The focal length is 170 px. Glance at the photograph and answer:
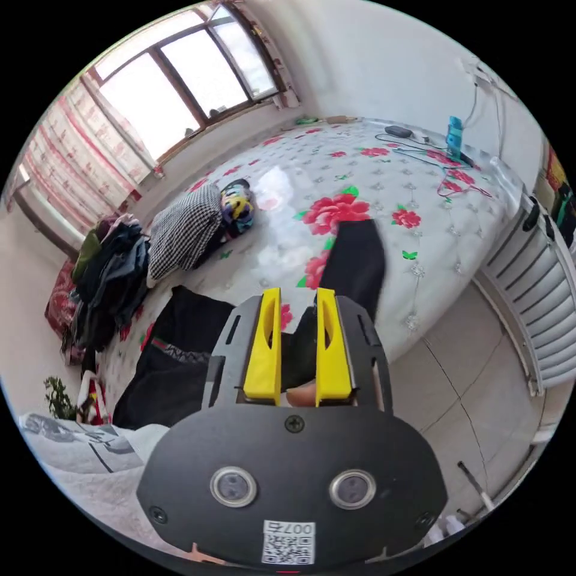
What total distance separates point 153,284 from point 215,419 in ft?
2.50

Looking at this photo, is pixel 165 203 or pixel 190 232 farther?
pixel 165 203

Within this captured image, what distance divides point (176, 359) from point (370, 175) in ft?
2.87

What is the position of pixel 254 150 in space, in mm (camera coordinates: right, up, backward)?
(-263, 1154, -1063)

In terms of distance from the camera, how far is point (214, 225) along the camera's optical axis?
0.45m

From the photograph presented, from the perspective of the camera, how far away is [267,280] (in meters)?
0.42

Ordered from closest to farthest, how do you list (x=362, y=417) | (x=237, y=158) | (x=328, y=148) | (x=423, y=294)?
(x=362, y=417) → (x=423, y=294) → (x=328, y=148) → (x=237, y=158)

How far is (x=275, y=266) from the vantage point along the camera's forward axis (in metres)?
0.44

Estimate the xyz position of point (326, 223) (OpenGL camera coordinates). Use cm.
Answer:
(11.4, 19.6, -44.5)

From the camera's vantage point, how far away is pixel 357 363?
0.220 feet

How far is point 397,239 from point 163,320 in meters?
0.73

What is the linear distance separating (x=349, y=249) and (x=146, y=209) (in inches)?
76.30

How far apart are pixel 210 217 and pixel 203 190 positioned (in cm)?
16.7

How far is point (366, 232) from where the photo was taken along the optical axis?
0.39m

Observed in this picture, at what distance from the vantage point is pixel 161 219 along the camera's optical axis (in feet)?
1.58

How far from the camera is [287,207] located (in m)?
0.54

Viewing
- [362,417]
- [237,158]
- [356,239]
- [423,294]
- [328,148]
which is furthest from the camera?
[237,158]

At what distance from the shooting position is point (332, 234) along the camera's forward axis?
0.42 metres

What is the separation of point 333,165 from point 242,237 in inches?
19.75

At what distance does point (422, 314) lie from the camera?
0.897 ft

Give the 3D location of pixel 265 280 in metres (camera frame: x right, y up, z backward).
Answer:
(-0.054, 0.032, -0.427)

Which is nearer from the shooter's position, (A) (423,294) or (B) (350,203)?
(A) (423,294)
